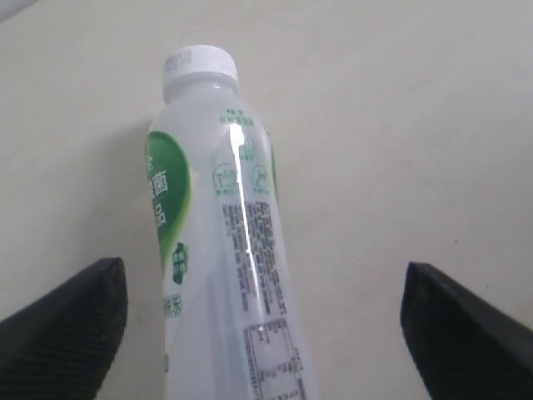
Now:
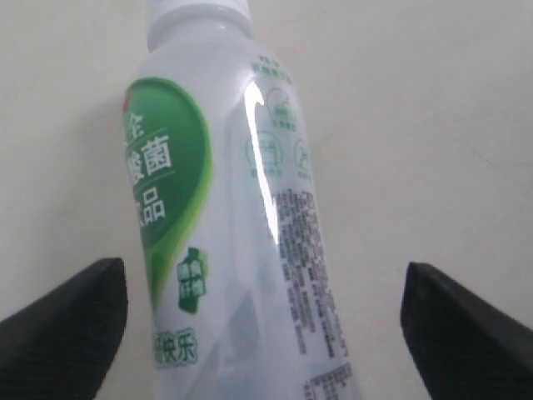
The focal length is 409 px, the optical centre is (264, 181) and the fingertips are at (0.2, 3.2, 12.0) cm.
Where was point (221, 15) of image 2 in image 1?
[216, 78]
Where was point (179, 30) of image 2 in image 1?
[187, 89]
